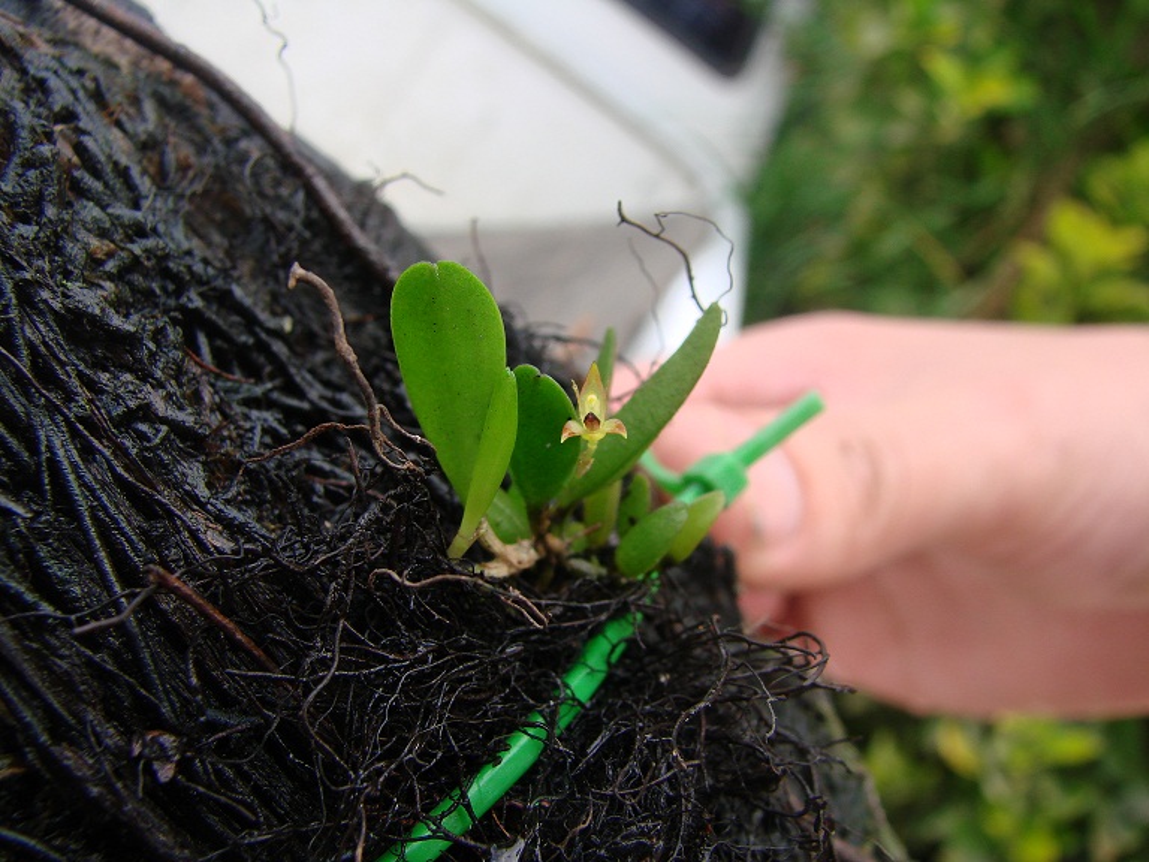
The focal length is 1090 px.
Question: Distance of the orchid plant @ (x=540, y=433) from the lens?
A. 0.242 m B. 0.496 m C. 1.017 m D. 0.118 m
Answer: D

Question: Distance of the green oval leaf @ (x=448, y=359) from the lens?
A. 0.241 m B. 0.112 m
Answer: B

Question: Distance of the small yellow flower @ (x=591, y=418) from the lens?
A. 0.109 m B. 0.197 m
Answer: A

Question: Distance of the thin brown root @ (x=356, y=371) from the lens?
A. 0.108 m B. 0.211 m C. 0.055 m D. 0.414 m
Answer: A

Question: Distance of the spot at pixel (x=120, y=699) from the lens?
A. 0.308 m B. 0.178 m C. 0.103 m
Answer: C

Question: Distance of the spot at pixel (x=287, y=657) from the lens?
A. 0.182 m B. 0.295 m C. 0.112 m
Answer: C

